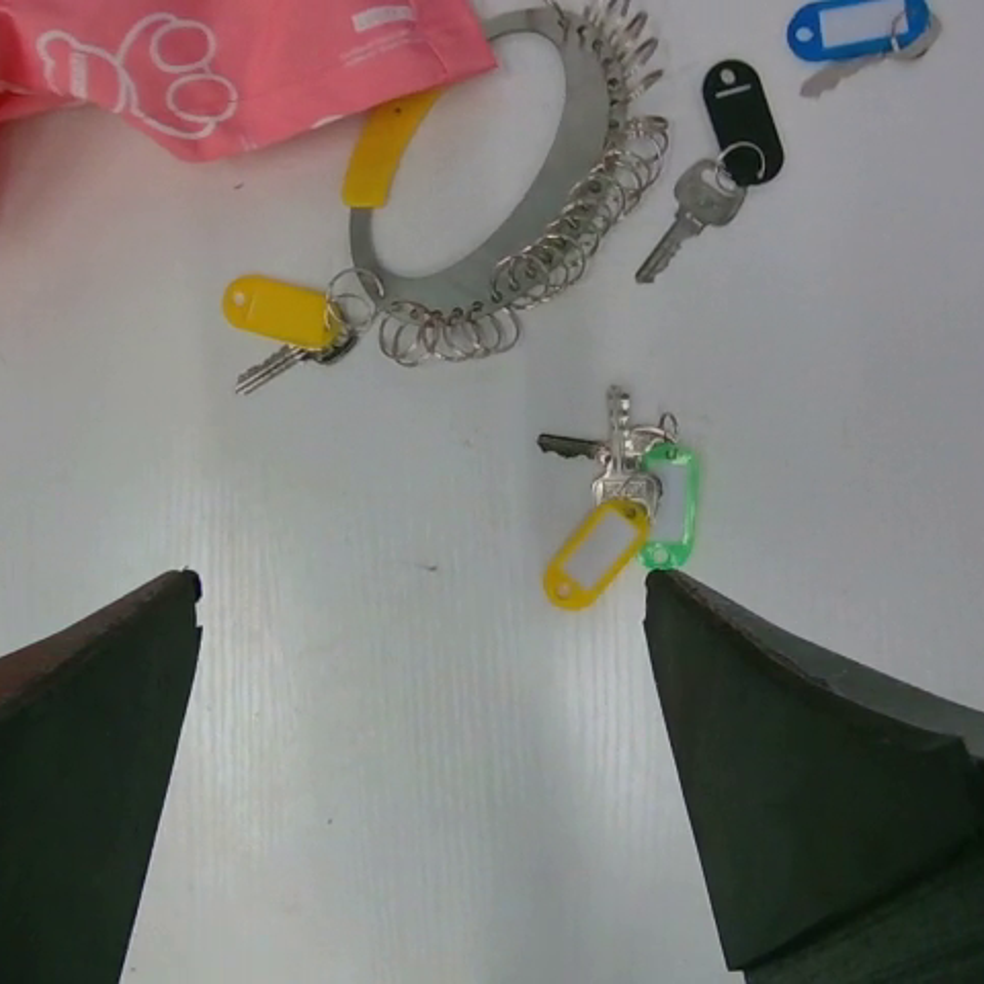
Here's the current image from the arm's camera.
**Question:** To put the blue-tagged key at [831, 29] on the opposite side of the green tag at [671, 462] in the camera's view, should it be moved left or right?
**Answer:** left

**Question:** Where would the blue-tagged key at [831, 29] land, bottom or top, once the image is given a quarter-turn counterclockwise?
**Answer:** top

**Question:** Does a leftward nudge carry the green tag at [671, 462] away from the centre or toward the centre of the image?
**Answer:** toward the centre

